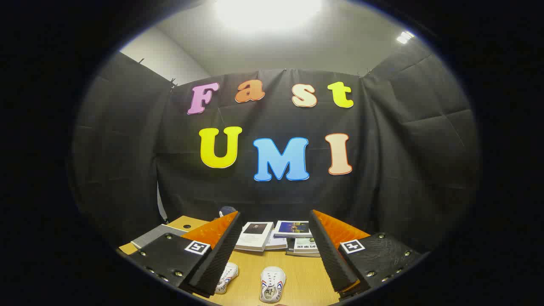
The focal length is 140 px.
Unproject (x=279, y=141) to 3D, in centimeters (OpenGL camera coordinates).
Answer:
(2.2, 12.6, -88.1)

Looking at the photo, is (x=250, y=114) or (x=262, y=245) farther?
(x=250, y=114)

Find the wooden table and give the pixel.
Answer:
[306, 276]

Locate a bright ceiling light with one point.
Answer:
(267, 10)

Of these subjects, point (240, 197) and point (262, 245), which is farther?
point (240, 197)

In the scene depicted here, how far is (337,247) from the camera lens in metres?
0.07

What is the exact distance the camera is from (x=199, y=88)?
1.04 m

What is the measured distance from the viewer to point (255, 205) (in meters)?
0.84

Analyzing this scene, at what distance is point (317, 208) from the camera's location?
2.634ft

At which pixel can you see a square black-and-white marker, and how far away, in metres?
(197, 247), 0.061 metres

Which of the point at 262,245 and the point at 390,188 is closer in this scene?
the point at 262,245

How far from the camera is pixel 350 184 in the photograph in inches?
31.54

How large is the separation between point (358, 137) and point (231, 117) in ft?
3.00

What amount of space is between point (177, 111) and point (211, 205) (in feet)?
3.40

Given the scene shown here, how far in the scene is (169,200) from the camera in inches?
35.65

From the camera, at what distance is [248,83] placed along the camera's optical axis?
97.8cm

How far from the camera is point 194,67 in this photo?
137.9cm

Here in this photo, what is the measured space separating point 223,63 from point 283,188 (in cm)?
209.7

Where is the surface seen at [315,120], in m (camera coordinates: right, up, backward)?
(0.267, 0.289, -0.874)

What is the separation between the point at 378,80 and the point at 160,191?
223.1 cm
